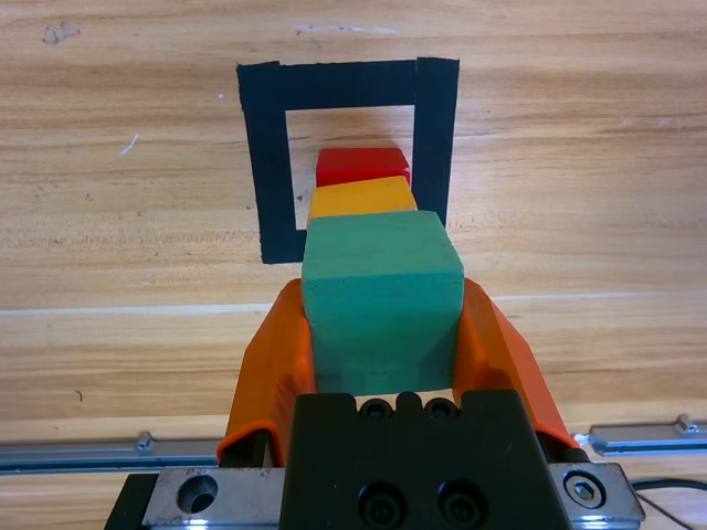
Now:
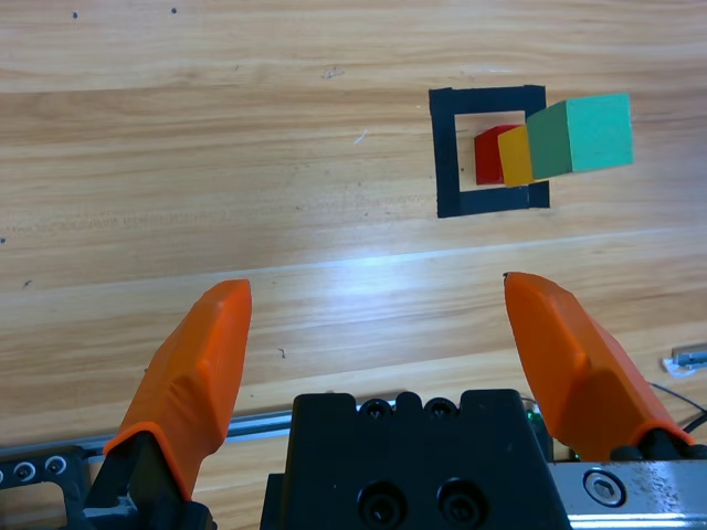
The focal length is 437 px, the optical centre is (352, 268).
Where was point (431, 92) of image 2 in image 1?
[241, 70]
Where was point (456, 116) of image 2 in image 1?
[289, 113]
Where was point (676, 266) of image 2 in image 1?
[629, 339]
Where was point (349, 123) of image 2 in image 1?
[107, 122]
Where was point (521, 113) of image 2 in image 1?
[409, 110]
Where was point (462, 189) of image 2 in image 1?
[300, 226]
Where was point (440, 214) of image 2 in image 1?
[266, 259]
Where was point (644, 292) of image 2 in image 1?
[570, 365]
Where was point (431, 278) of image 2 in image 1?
hidden
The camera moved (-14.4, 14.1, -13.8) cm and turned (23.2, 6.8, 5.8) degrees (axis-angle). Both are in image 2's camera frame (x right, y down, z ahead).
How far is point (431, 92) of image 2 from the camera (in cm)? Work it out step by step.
In image 1: (241, 70)
Lens distortion: small
Corrected for the turn = (241, 70) rotated by (-23.2, -6.8, -5.8) degrees = (186, 269)
Parallax in x = 186 − 431 = -245 px
Pixels from centre = 186 − 352 = -166 px
Depth = (focal length × move right − pixels from centre × move ahead) / parallax = (437 × (-14.4) − (-166) × (-13.8)) / (-245) = (-6292.8 − 2290.8) / (-245) = -8583.6 / (-245) = 35.0 cm
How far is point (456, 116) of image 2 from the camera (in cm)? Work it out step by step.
In image 1: (289, 113)
Lens distortion: small
Corrected for the turn = (289, 113) rotated by (-23.2, -6.8, -5.8) degrees = (233, 304)
Parallax in x = 233 − 456 = -223 px
Pixels from centre = 233 − 352 = -119 px
Depth = (focal length × move right − pixels from centre × move ahead) / parallax = (437 × (-14.4) − (-119) × (-13.8)) / (-223) = (-6292.8 − 1642.2) / (-223) = -7935 / (-223) = 35.6 cm
